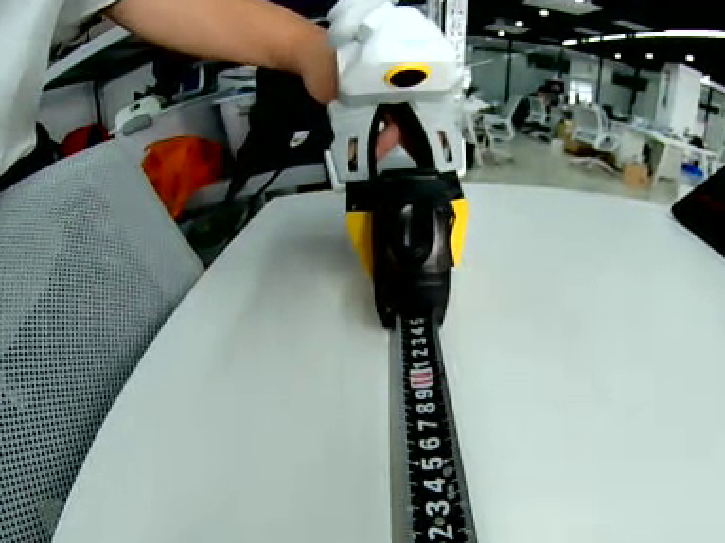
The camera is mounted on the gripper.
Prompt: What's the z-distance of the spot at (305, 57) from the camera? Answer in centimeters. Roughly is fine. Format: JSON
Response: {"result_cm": 29}

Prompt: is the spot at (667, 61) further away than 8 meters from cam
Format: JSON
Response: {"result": false}

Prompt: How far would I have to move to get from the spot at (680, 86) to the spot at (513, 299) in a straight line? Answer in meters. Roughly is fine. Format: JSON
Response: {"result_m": 5.55}

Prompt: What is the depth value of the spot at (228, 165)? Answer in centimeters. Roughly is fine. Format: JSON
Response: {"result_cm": 123}

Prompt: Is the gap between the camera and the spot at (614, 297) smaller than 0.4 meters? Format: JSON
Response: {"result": true}

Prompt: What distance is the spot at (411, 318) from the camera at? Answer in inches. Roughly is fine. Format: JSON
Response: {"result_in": 9}

